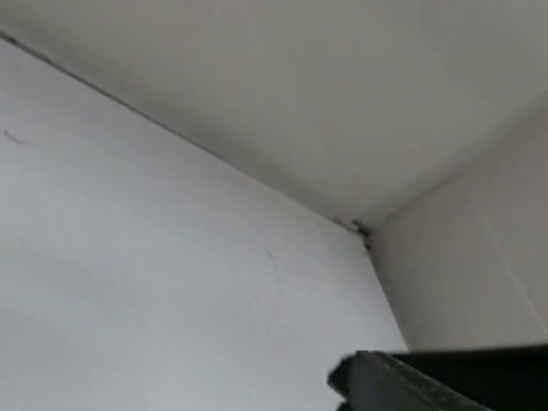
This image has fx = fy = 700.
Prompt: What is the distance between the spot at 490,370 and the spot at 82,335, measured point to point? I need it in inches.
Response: ~11.7 inches

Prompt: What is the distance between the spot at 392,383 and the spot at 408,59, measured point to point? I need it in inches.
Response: ~28.3 inches

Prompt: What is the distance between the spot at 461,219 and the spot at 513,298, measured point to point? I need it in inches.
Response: ~5.3 inches

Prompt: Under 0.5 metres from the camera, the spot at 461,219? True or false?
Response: False

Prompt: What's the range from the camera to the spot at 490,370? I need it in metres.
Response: ~0.232 metres

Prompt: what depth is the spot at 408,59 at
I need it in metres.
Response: ~0.811 metres

